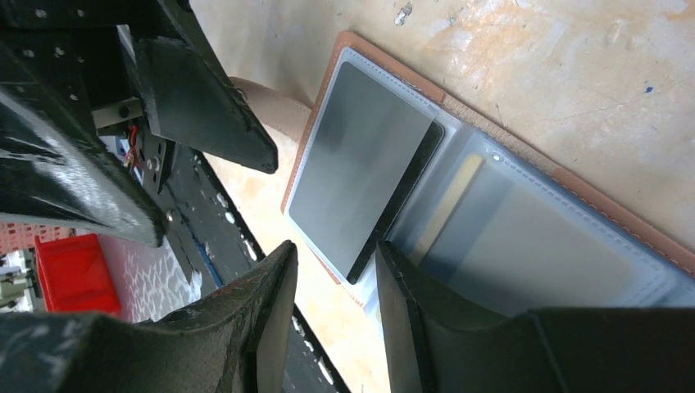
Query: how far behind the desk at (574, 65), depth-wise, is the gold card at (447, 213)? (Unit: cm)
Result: 2.8 centimetres
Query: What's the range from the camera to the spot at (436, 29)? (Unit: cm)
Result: 12.5 centimetres
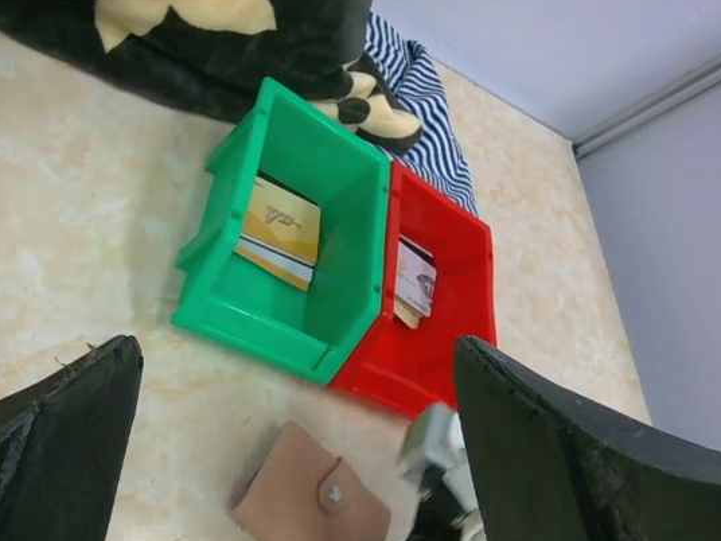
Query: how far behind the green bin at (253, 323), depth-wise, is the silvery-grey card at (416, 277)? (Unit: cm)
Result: 15.9 centimetres
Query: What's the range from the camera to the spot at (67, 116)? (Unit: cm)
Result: 37.6 centimetres
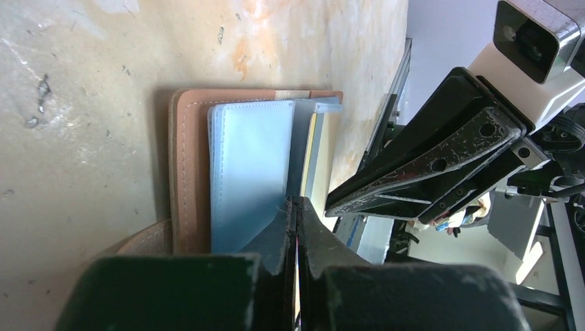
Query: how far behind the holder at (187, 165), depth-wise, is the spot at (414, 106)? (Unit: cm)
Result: 66.7 centimetres
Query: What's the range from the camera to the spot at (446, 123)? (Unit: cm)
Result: 18.5 centimetres
